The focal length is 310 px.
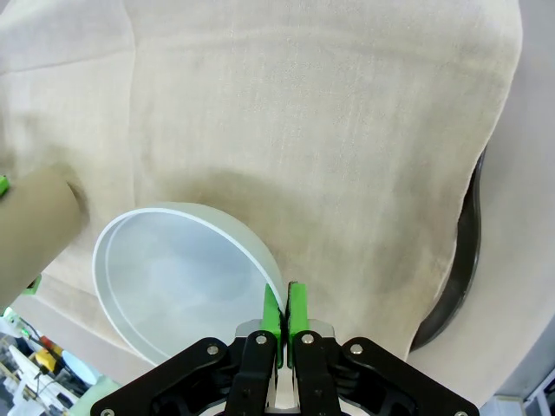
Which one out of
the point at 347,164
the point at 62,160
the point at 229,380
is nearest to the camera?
the point at 229,380

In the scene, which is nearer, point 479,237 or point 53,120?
point 479,237

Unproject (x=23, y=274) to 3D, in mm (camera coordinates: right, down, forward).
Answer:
(-164, 38, 153)

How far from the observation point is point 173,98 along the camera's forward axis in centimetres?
16.7

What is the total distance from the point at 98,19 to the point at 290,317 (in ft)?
0.682

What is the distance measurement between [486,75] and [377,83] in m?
0.053

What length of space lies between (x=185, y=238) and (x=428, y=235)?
0.431 feet

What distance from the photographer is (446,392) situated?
7.0 cm

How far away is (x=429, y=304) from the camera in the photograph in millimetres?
157

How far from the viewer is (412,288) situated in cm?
16.9

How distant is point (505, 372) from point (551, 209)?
150 mm

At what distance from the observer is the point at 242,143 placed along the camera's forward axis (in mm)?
168

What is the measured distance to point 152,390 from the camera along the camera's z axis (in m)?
0.075

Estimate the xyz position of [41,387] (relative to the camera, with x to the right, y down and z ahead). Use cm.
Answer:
(-88.8, 64.8, 80.3)

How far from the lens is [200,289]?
18.0 centimetres

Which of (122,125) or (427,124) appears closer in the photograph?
(427,124)

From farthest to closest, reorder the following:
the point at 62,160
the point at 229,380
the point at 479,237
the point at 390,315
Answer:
the point at 62,160 > the point at 390,315 > the point at 479,237 > the point at 229,380

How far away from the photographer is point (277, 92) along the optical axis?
0.498ft

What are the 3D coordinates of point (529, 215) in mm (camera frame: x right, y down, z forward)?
(149, 0, 145)

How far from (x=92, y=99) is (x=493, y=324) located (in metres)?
0.324

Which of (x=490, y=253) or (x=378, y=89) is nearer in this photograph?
(x=378, y=89)

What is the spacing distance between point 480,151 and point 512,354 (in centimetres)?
18.4

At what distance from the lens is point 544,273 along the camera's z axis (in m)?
0.154
